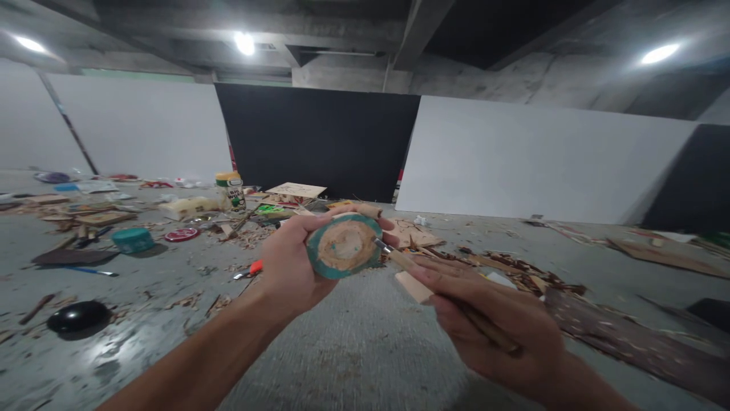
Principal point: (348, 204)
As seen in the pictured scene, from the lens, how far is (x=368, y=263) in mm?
163

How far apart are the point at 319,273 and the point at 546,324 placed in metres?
0.142

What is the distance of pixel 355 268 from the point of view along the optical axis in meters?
0.157

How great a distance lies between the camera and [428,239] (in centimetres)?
56.6

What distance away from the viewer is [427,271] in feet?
0.435

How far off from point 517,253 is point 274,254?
2.393 ft

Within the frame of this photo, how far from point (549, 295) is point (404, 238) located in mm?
328

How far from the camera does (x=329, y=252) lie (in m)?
0.149

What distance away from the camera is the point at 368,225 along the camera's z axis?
0.539ft

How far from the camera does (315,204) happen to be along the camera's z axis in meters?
0.847

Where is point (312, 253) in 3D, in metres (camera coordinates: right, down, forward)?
(-0.028, 0.051, 0.141)

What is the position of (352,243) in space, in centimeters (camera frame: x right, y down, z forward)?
(0.4, 4.5, 15.6)

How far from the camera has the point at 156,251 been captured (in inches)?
17.58

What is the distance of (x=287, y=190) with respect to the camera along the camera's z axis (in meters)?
0.783

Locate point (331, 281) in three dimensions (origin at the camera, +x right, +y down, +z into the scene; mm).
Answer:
(-15, 93, 163)

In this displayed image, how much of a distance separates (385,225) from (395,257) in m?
0.037
